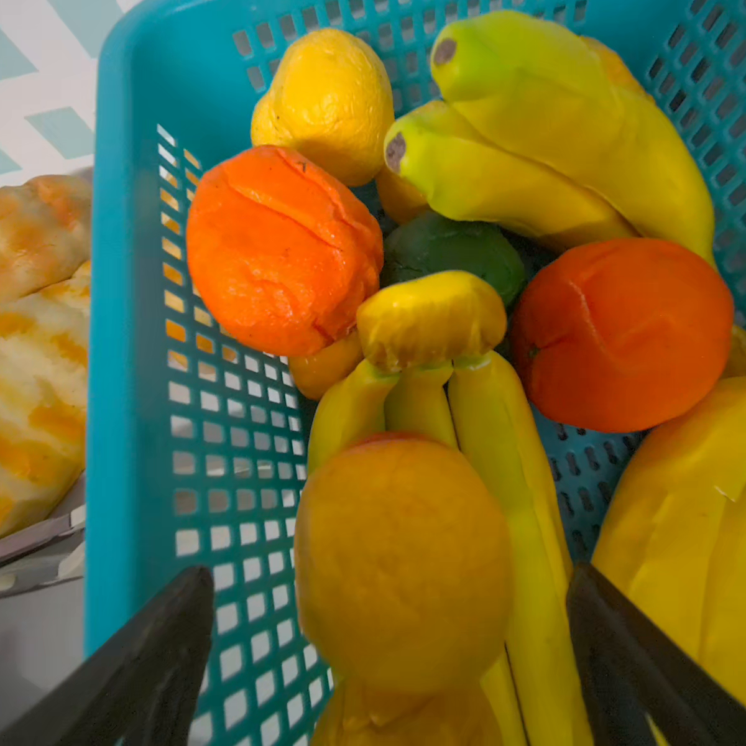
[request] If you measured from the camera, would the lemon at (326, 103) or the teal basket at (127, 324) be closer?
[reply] teal basket
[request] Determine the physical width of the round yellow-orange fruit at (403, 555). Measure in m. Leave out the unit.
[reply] 0.054
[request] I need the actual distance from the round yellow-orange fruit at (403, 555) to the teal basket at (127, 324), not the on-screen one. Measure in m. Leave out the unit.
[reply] 0.101
